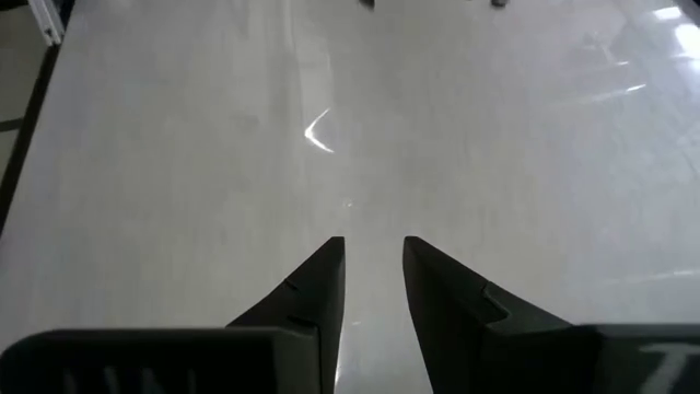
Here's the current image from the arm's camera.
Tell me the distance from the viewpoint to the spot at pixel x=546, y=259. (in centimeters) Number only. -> 27
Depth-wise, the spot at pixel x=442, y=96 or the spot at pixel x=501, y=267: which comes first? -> spot at pixel x=501, y=267
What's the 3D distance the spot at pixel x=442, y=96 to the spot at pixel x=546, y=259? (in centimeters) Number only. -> 18
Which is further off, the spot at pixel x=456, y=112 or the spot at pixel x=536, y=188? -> spot at pixel x=456, y=112
